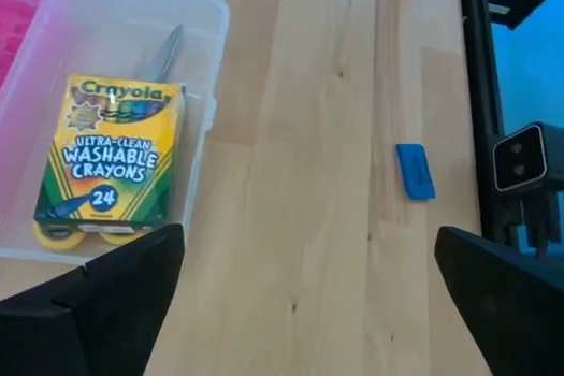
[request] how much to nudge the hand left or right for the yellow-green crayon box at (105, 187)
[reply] That's 4.3 inches to the left.
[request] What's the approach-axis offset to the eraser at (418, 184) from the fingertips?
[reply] Around 6.5 inches to go.
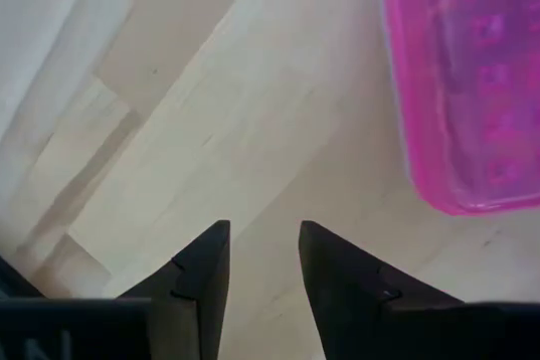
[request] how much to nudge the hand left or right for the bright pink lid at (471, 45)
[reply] That's 4.4 inches to the right.
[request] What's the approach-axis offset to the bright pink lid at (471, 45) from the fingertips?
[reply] Around 3.4 inches to go.
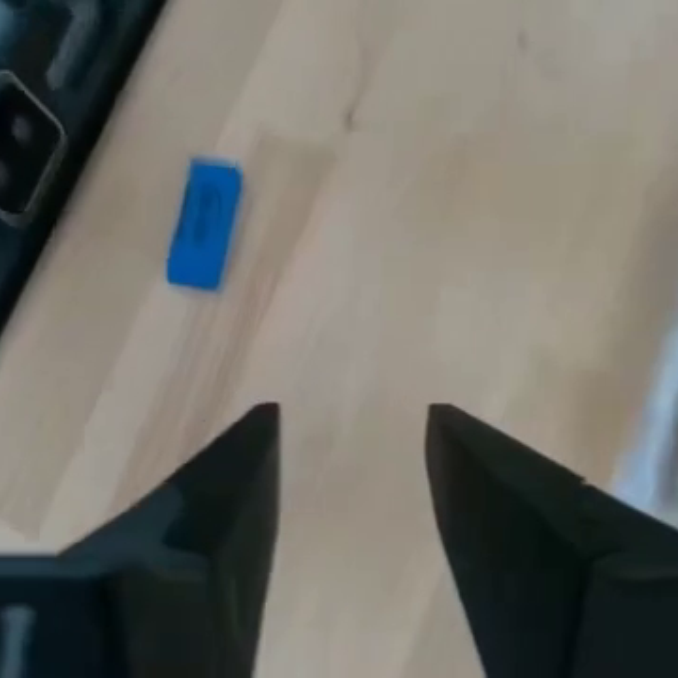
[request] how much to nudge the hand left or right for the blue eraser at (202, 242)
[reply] That's 1.8 inches to the left.
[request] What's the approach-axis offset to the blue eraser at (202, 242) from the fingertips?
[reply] Around 5.4 inches to go.
